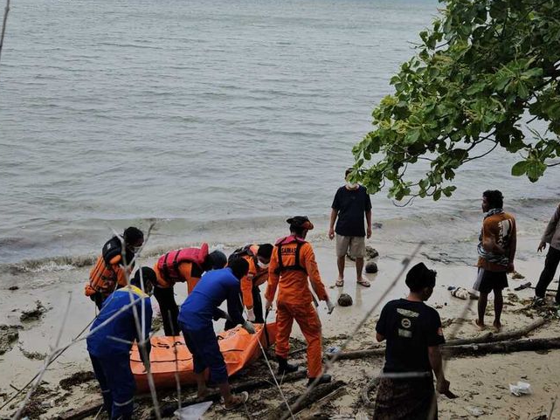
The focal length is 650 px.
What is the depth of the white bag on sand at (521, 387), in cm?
665.6
